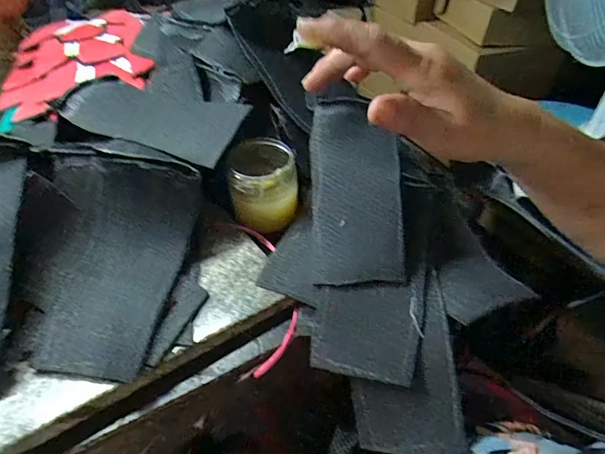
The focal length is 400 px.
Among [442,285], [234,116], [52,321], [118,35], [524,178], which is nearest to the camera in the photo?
[524,178]

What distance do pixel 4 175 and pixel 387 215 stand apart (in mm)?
342

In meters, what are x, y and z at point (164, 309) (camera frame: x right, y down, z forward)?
(-0.118, 0.070, 0.345)

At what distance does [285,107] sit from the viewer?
0.490 metres

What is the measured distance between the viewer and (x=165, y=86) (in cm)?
50.4

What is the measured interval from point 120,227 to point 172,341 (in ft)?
0.417

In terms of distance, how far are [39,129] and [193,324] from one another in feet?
1.544

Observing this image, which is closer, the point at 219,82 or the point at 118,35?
the point at 219,82

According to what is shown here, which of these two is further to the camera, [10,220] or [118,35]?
[118,35]

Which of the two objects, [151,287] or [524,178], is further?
[151,287]

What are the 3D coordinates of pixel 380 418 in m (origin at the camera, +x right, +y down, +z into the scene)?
(0.067, 0.164, 0.347)

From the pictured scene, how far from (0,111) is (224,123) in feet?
1.615

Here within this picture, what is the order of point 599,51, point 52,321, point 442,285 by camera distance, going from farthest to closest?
1. point 599,51
2. point 442,285
3. point 52,321

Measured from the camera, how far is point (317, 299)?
372mm

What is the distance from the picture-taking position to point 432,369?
343 mm

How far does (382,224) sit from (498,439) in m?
0.209

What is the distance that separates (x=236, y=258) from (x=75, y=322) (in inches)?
5.85

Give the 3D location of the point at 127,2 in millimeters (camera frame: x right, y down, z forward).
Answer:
(-808, -1036, 1863)

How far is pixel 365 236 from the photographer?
0.385m

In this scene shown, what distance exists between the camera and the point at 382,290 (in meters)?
0.372

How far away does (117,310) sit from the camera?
0.336m

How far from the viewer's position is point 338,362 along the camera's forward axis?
0.341 metres

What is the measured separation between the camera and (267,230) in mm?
442
